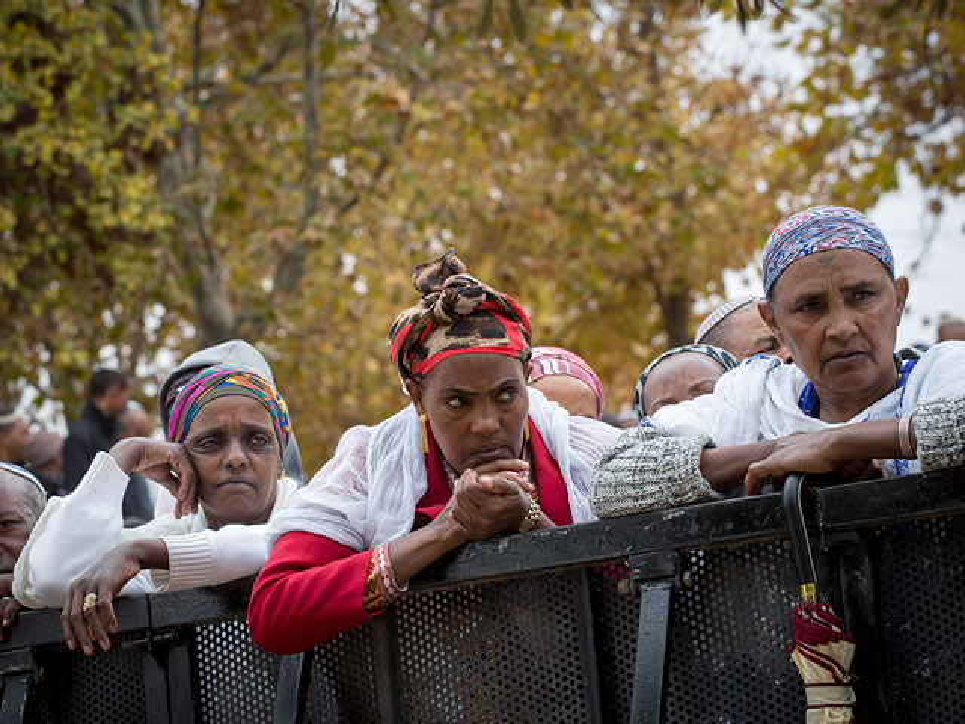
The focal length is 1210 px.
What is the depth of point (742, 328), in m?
4.512
